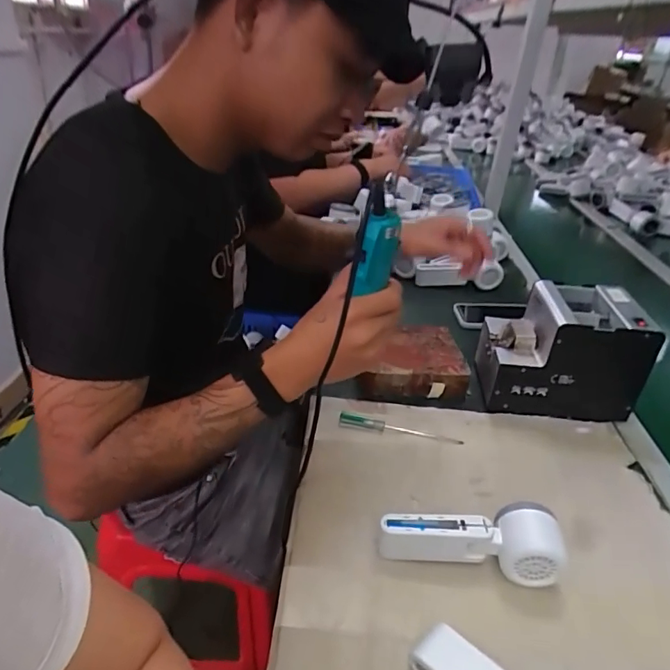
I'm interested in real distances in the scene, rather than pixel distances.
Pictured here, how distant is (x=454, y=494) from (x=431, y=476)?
0.104 ft

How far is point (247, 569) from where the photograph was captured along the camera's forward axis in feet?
2.202

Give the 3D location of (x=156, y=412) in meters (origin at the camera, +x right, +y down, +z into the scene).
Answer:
(-0.173, 0.075, 0.477)

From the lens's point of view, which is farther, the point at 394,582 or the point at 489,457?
the point at 489,457

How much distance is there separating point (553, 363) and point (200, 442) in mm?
419

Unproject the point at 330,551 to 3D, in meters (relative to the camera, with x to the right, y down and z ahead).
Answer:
(-0.004, 0.202, 0.459)

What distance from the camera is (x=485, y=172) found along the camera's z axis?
179.7 cm

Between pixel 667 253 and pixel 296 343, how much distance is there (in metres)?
1.171

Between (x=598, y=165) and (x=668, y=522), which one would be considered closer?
(x=668, y=522)

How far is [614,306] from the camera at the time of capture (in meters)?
0.621

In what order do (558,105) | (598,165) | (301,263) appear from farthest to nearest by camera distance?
(558,105) → (598,165) → (301,263)

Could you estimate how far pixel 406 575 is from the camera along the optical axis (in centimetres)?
44.8

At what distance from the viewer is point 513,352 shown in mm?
627

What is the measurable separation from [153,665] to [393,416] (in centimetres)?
38.1

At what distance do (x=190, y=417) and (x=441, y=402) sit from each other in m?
0.341

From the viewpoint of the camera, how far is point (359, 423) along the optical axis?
609 mm

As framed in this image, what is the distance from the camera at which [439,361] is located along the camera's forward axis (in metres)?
0.669

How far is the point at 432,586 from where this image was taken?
442 millimetres

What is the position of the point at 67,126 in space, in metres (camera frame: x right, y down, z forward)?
(-0.270, -0.211, 0.499)

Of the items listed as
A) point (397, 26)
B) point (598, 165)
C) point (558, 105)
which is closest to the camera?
point (397, 26)

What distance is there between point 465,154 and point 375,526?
1.651 m

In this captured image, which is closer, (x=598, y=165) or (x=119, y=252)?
(x=119, y=252)

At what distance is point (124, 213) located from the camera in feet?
1.869
